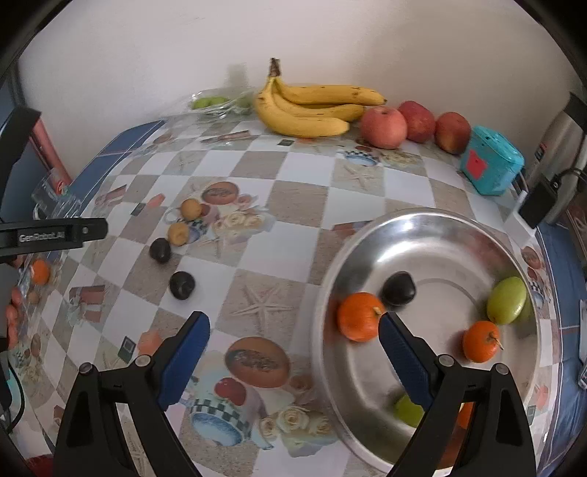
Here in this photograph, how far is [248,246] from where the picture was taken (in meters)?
0.22

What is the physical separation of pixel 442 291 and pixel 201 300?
0.23 m

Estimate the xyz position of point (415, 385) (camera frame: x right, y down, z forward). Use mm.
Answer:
(47, 51, 66)

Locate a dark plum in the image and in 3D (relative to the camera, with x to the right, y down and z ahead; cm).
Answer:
[398,288], at (8.4, 2.9, 16.3)

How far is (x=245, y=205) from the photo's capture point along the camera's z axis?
24.9 centimetres

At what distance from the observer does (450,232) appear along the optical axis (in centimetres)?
18.6

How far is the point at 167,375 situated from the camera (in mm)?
63

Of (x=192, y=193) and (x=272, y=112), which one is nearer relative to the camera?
(x=192, y=193)

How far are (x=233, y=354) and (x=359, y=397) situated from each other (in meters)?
0.10

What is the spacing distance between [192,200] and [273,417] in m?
0.23

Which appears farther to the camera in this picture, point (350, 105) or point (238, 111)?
point (238, 111)

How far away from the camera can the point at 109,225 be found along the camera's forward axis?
260 millimetres

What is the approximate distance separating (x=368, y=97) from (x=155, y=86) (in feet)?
1.77

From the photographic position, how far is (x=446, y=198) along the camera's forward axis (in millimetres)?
236

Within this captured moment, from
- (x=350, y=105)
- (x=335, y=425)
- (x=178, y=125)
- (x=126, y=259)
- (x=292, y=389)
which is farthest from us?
(x=178, y=125)

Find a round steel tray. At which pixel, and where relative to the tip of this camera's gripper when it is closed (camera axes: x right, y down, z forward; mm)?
[422,235], offset (125, -53, 64)

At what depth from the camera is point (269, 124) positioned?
319 mm

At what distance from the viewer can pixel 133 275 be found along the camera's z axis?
0.684 ft

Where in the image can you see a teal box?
(490, 165)

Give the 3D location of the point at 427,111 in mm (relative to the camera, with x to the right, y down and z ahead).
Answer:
(228, -238, 275)
